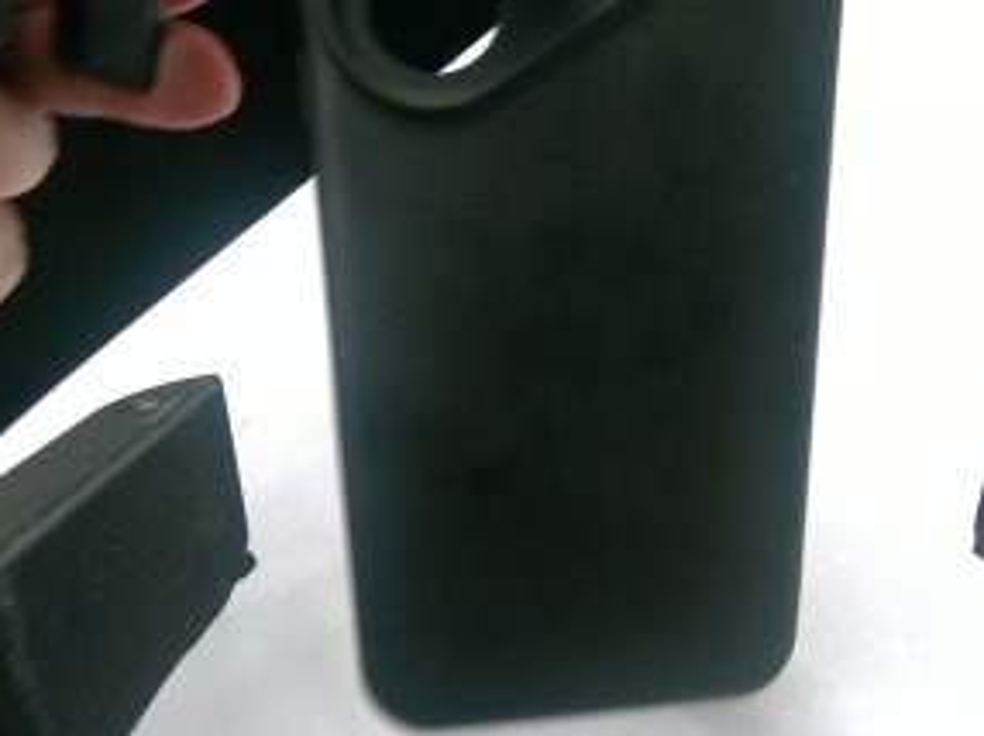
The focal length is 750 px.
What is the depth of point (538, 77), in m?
0.10
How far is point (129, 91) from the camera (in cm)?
12.1
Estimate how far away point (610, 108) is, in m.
0.10
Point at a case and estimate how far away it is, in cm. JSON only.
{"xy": [569, 362], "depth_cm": 10.6}
